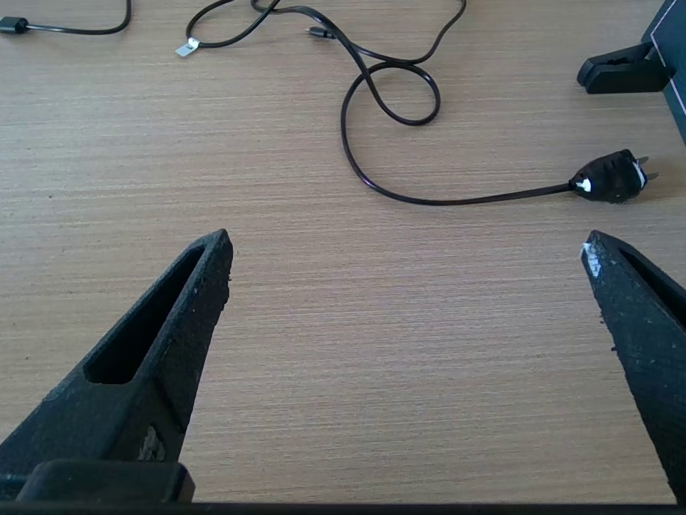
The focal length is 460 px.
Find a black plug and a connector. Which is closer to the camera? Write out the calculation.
Black plug: pixel (609, 181), depth ~ 28.3 cm
Connector: pixel (9, 26), depth ~ 34.2 cm
Depths: 28.3 < 34.2
Closer to the camera: black plug
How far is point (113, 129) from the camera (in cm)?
31.0
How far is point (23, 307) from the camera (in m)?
0.258
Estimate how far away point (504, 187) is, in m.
0.295
